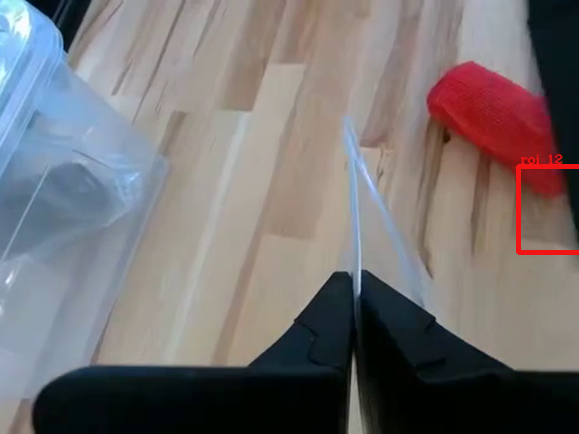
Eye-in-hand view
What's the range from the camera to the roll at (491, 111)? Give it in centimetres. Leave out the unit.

25.2

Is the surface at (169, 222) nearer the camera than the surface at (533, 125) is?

no

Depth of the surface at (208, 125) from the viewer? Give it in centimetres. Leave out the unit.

36.5

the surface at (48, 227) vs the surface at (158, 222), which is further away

surface at (158, 222)

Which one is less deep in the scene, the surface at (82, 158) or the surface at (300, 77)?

surface at (82, 158)

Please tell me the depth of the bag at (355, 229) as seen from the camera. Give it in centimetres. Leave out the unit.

28.5

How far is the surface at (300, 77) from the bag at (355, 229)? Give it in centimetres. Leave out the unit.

15.4

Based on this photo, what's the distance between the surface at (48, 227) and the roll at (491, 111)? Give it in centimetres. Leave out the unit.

32.9

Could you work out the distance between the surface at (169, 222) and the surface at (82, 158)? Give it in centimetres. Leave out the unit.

8.7

